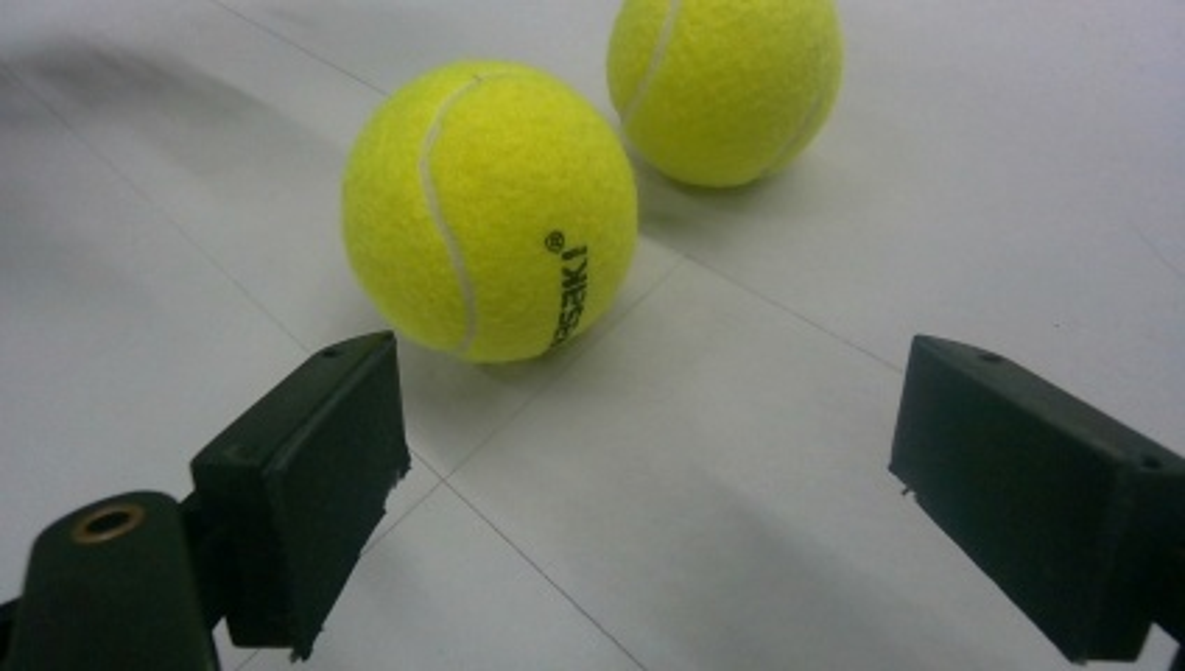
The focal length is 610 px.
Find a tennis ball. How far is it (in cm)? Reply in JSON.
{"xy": [490, 191], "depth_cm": 11.2}
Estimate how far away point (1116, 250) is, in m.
0.174
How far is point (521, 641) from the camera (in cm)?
11.6
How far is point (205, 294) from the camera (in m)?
0.177
